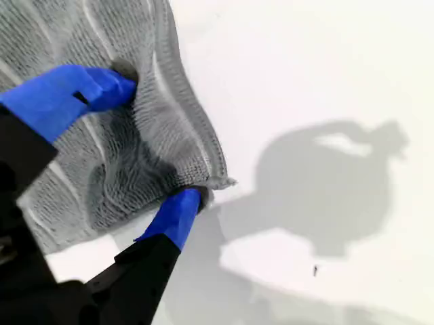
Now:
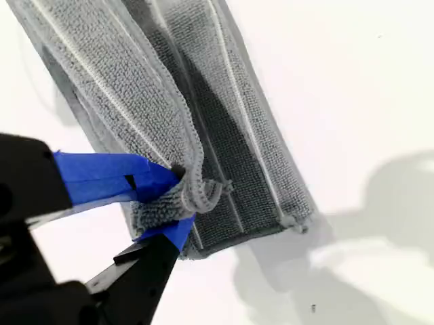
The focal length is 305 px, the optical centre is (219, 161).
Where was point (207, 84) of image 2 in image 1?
out of view
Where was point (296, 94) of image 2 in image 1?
out of view
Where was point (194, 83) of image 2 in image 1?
out of view
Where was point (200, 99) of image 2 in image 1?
out of view
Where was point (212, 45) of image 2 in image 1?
out of view
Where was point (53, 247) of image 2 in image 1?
out of view
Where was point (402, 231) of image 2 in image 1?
out of view
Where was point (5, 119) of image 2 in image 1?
out of view
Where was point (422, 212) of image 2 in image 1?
out of view
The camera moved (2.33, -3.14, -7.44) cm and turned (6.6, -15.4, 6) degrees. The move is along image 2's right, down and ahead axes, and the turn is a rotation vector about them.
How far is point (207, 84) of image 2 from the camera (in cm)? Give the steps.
Same point in image 1: out of view, so can't triangulate
Depth by eye: about 15.5 cm
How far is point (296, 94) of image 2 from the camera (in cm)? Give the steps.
Same point in image 1: out of view, so can't triangulate
Depth by eye: about 15.5 cm
